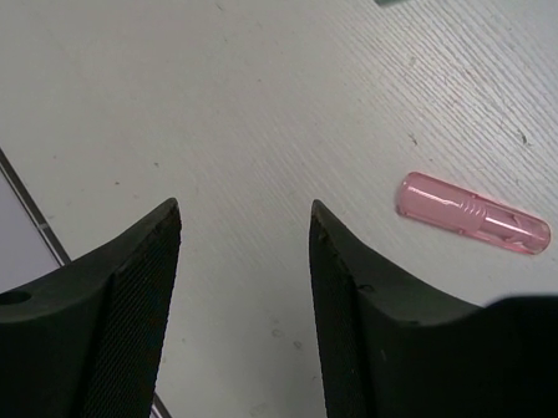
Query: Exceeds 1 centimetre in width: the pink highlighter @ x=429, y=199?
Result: Yes.
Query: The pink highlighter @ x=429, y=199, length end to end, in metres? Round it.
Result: Around 0.09 metres.
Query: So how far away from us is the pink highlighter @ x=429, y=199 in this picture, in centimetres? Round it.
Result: Around 29 centimetres.
